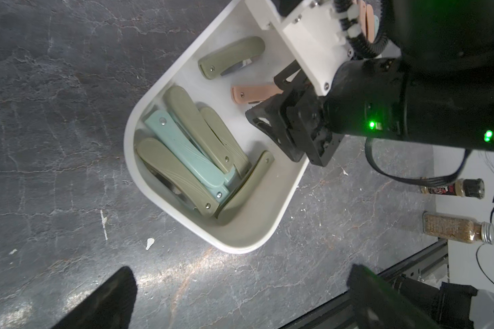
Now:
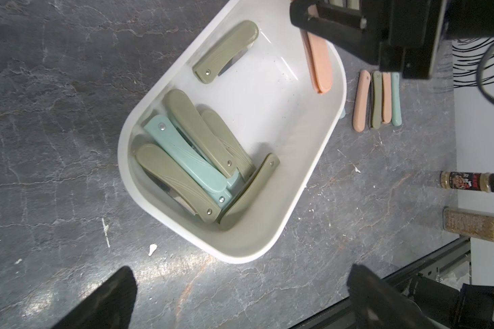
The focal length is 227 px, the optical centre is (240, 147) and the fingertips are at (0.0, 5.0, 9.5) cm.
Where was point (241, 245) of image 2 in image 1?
[239, 237]
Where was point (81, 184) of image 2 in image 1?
[81, 175]
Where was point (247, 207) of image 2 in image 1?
[244, 202]
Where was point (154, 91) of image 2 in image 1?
[157, 86]
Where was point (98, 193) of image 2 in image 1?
[98, 184]
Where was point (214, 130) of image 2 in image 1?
[212, 127]
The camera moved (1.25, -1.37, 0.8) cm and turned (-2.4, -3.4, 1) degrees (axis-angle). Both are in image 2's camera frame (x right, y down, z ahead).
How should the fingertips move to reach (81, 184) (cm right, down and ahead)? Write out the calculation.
Match in image 1: (81, 175)
Lens distortion: small
With the camera's turn undone = (81, 175) rotated by (2.4, 3.4, -1) degrees = (101, 167)
Shift in x = 101 - 81 = 20 px
Pixels from centre = 101 - 240 = -139 px
Depth = (focal length * move right - pixels from centre * move ahead) / shift = (227 * 1.25 - (-139) * 0.8) / 20 = (283.75 - (-111.2)) / 20 = 394.95 / 20 = 19.7 cm
Right of the camera = (x - centre x) * depth / focal length = (81 - 240) * 19.7 / 227 = -13.8 cm
Down from the camera = (y - centre y) * depth / focal length = (184 - 147) * 19.7 / 227 = 3.2 cm
Offset = (right, down, depth) - fingertips = (-13.8, 3.2, 19.7) - (0.0, 5.0, 9.5) = (-13.8, -1.8, 10.2) cm
Would the fingertips close on that exact spot? no
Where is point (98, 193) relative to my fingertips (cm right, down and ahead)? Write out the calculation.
Match in image 1: (98, 184)
Lens distortion: small
With the camera's turn undone = (98, 184) rotated by (2.4, 3.4, -1) degrees = (117, 175)
Shift in x = 117 - 98 = 19 px
Pixels from centre = 117 - 240 = -123 px
Depth = (focal length * move right - pixels from centre * move ahead) / shift = (227 * 1.25 - (-123) * 0.8) / 19 = (283.75 - (-98.4)) / 19 = 382.15 / 19 = 20.1 cm
Right of the camera ≈ -12.5 cm
Down from the camera ≈ 3.8 cm
Offset = (right, down, depth) - fingertips = (-12.5, 3.8, 20.1) - (0.0, 5.0, 9.5) = (-12.5, -1.2, 10.6) cm
Would the fingertips close on that exact spot? no
